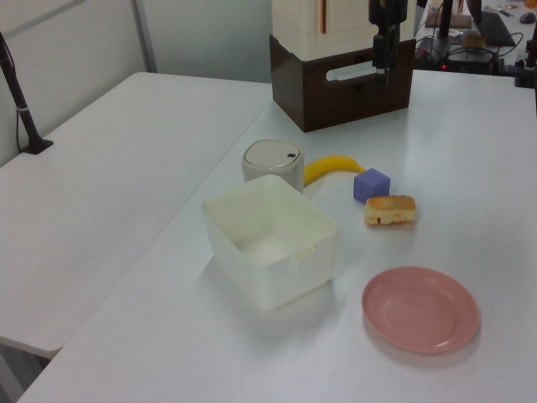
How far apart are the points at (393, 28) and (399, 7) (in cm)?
6.5
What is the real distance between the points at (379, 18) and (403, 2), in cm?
5.1
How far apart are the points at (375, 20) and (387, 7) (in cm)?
3.4
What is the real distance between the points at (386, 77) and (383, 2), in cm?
14.4
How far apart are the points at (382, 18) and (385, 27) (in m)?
0.02
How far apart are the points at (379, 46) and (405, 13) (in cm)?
8.6
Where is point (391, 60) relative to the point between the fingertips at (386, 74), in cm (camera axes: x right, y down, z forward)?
1.6, -3.7, 2.2
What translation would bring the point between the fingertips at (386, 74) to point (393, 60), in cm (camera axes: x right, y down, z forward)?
2.1, -3.6, 2.0
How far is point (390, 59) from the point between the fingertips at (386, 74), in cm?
4.7
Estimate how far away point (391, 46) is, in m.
1.02
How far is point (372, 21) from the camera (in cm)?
101.4
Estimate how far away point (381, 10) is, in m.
0.99
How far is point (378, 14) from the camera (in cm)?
99.7
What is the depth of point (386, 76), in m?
1.05
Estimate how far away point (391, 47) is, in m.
1.02
